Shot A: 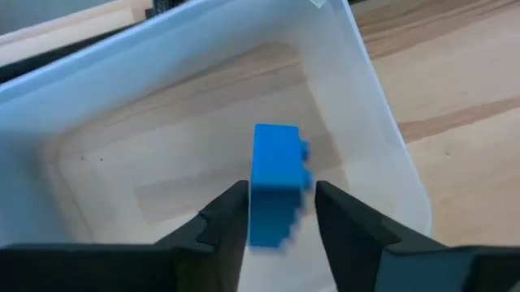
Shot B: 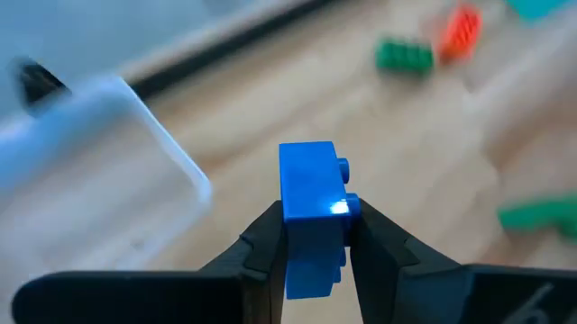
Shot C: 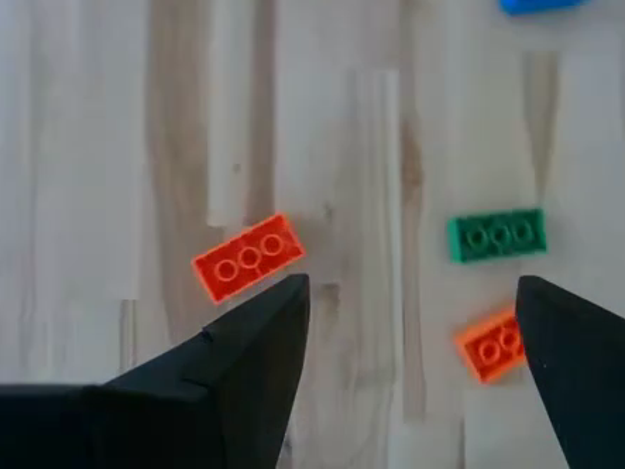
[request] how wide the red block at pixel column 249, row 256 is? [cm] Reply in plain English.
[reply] 3.3 centimeters wide.
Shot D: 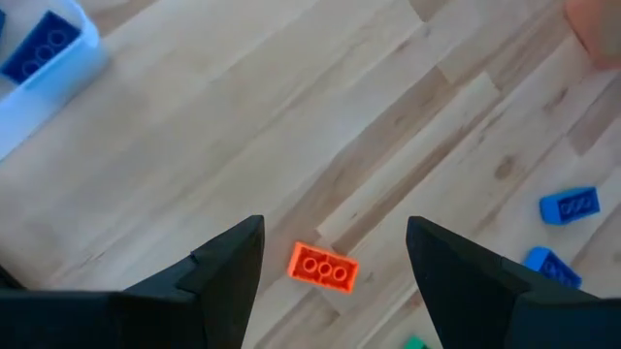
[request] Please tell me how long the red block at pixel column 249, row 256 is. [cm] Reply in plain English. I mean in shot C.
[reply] Around 6.7 centimeters, longest side.
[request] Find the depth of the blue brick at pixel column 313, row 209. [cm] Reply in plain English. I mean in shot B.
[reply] Approximately 8.7 centimeters.
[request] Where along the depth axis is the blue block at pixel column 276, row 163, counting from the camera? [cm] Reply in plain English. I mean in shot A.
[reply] I'd say 10.4 centimeters.
